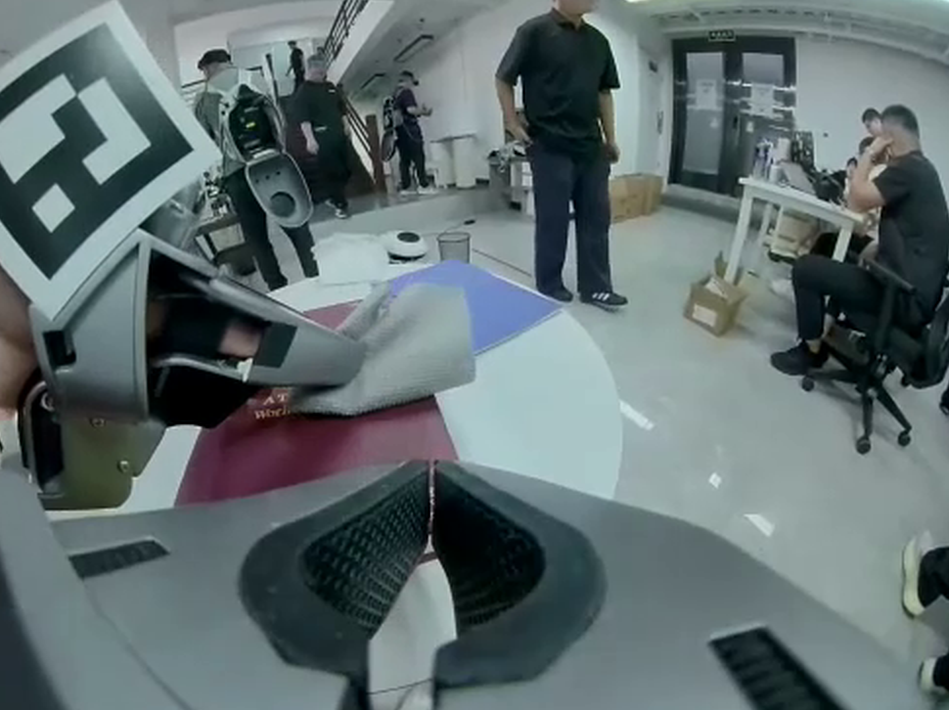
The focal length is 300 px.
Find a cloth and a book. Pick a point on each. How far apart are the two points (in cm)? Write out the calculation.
Cloth: at (413, 345), depth ≈ 17.1 cm
Book: at (314, 437), depth ≈ 15.4 cm
Gap in the image plane ≈ 7.6 cm
Depth gap = 17.1 − 15.4 = 1.7 cm
Total distance = √(gap in the image plane² + depth gap²) = √(7.6² + 1.7²) = 7.8 cm
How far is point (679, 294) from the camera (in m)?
1.50
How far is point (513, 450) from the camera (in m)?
0.18
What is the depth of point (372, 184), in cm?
464.0
